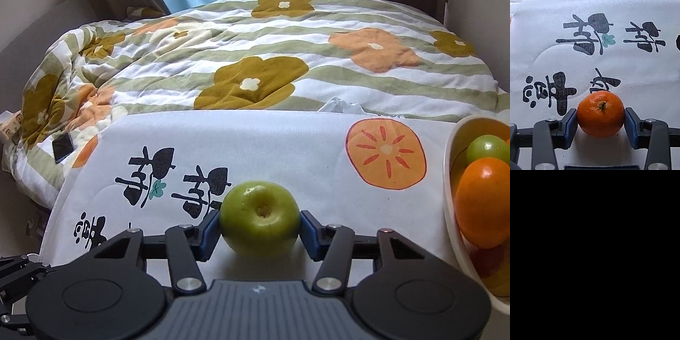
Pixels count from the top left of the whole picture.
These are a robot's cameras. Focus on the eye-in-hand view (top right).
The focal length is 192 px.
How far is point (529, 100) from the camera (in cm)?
18.0
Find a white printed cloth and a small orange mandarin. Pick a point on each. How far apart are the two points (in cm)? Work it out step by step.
White printed cloth: pixel (656, 71), depth ≈ 20.7 cm
Small orange mandarin: pixel (601, 113), depth ≈ 13.5 cm
Offset across the image ≈ 6.8 cm
Depth offset = 20.7 - 13.5 = 7.2 cm
Total distance = sqrt(offset across the image^2 + depth offset^2) = sqrt(6.8^2 + 7.2^2) = 9.9 cm
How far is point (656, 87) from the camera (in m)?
0.196
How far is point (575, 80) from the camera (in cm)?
19.6
